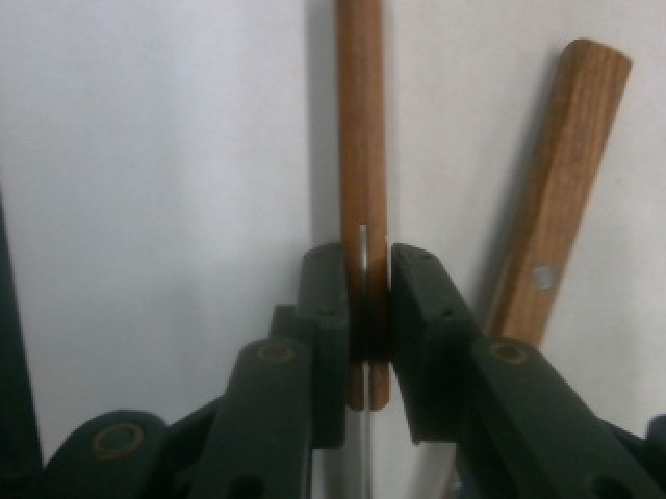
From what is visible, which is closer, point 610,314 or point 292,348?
point 292,348

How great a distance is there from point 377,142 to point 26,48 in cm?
7.8

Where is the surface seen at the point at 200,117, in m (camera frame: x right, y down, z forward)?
(-0.030, -0.030, 0.104)

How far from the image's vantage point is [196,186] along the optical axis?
10.5 centimetres

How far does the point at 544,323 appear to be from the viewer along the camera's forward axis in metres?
0.112

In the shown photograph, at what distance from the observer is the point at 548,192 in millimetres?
110

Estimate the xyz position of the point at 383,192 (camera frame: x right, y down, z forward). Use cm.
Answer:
(1.0, -1.1, 9.0)

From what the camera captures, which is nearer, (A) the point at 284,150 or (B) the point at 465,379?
(B) the point at 465,379

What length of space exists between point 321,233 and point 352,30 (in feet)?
0.150

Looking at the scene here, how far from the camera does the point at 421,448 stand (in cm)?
12.1

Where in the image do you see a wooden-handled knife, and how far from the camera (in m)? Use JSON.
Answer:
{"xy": [363, 156], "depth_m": 0.087}

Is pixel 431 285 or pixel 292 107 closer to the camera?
pixel 431 285

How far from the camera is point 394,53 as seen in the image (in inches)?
4.40

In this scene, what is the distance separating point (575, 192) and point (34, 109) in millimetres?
126

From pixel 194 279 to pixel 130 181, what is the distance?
2.7 centimetres

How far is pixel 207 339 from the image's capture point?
0.108 meters

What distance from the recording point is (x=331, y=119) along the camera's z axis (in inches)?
4.32

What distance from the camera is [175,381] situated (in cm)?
10.7
